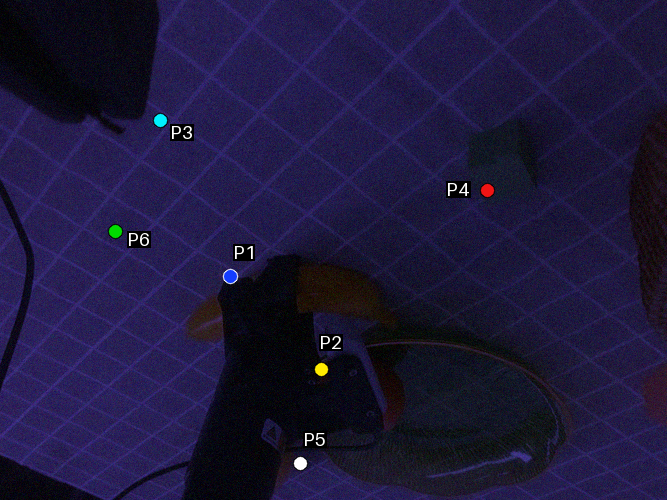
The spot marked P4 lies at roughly 0.47 m from the camera.
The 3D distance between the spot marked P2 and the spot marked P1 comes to 0.14 m.
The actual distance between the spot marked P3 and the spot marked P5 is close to 0.44 m.
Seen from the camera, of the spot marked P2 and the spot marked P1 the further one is the spot marked P1.
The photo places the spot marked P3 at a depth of 0.52 m.
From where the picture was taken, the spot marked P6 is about 0.60 m away.
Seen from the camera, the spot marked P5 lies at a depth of 0.81 m.
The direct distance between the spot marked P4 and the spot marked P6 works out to 0.30 m.
